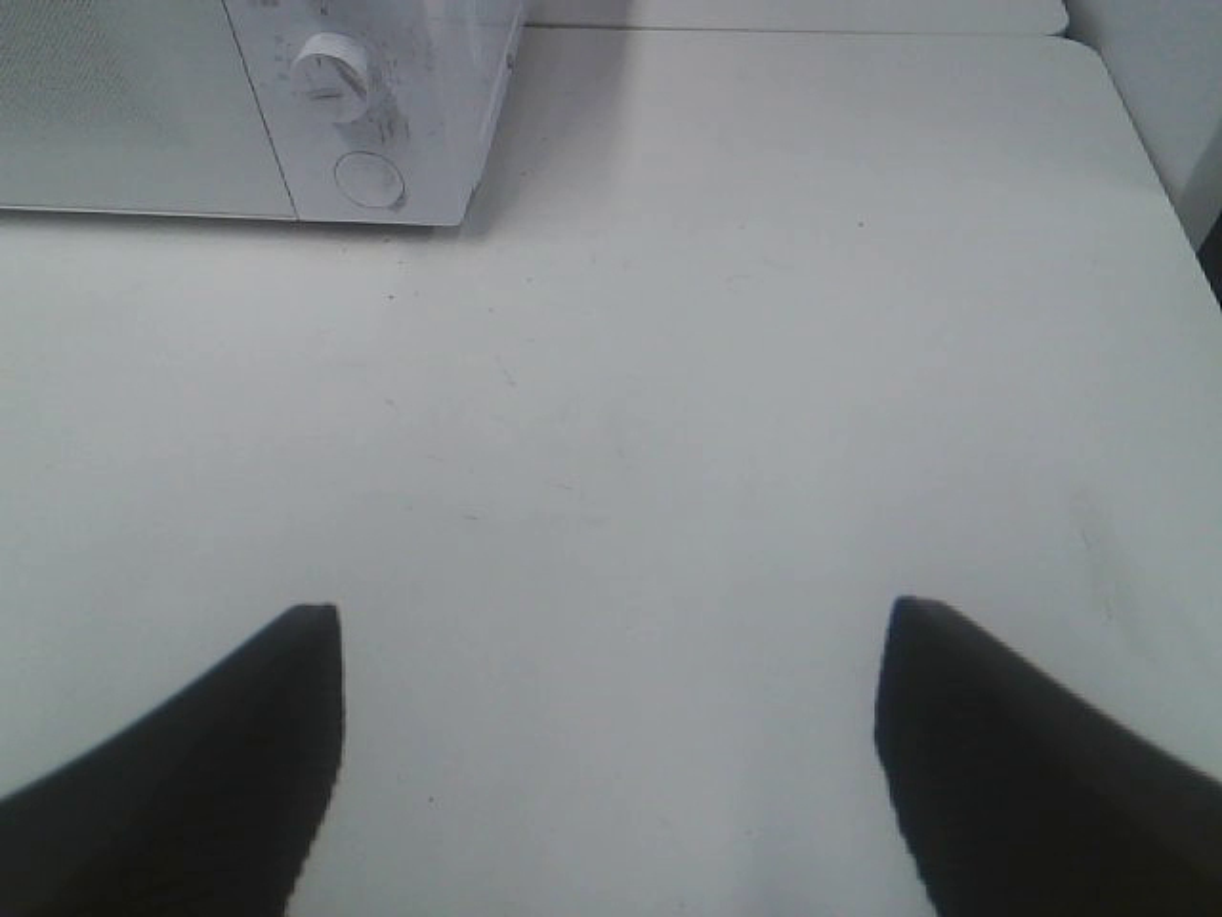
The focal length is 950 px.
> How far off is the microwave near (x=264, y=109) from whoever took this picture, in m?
Around 0.479 m
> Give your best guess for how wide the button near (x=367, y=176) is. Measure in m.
Around 0.035 m
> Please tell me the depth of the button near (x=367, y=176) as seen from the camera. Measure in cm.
Around 50.5 cm
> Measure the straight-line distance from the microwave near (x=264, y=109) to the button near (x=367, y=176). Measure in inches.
Around 2.3 in
